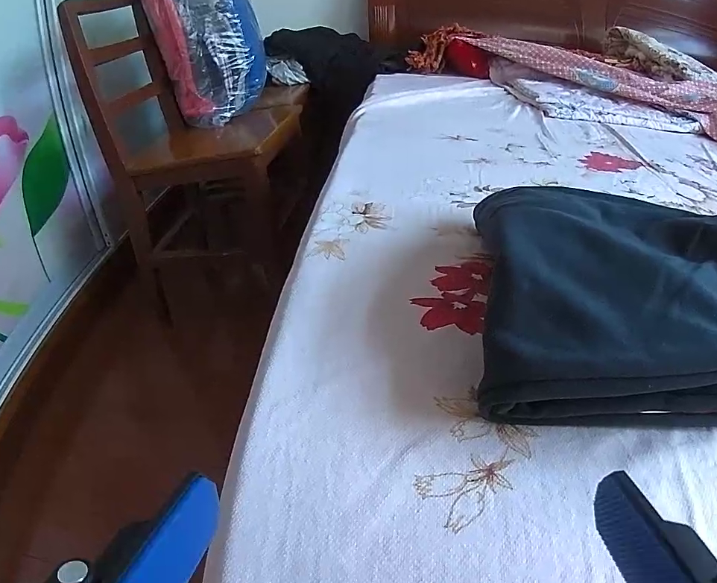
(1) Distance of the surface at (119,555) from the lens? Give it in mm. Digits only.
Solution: 71
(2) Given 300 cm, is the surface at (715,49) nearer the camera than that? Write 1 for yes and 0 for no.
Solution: 1
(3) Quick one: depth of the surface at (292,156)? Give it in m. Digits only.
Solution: 1.221
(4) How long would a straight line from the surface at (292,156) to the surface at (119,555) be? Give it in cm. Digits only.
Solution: 123.3
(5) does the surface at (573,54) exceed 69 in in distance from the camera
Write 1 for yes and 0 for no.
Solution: 0
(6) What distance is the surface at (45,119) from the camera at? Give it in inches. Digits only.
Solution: 38.8
